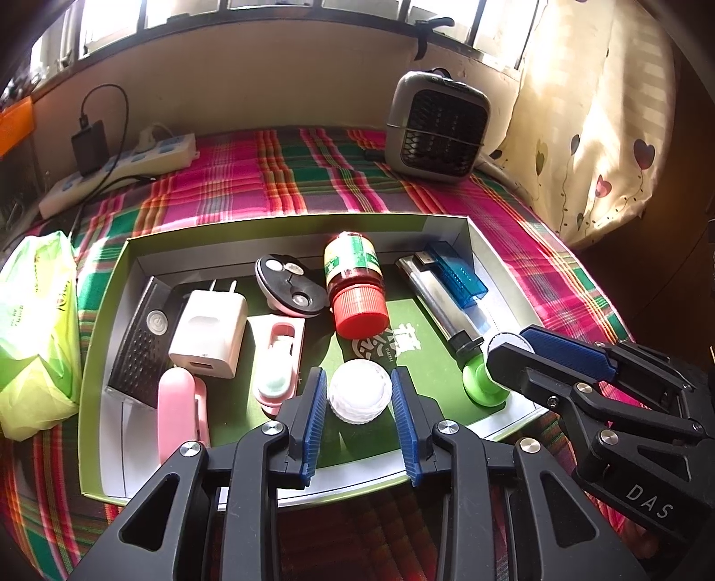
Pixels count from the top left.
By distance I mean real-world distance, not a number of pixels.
(1) Please determine how far apart the point at (486, 210) and the point at (267, 242) are. Answer in a sentence.
Solution: The point at (486, 210) and the point at (267, 242) sit about 0.264 meters from each other.
(2) What is the depth value of the point at (303, 118)? Answer in a sentence.
Solution: The point at (303, 118) appears at a camera distance of 0.369 meters.
(3) distance from the point at (257, 339) to the point at (569, 309)? Answer in a sentence.
Solution: The estimated distance from the point at (569, 309) to the point at (257, 339) is 0.269 meters.
(4) Distance of the point at (569, 309) from the lens? Answer in a sentence.
Solution: Looking through the camera, the point at (569, 309) is about 0.209 meters away.
(5) What is the depth separation between the point at (356, 428) and the point at (486, 210), the farther of the two? Answer in a sentence.
Solution: Compared with the point at (356, 428), the point at (486, 210) is farther from the lens by 0.174 meters.
(6) Estimate, in the real 3D scene, the distance from the point at (302, 131) to the point at (356, 428). Answer in a sentence.
Solution: Taking depth into account, the point at (302, 131) and the point at (356, 428) are 0.411 meters apart.
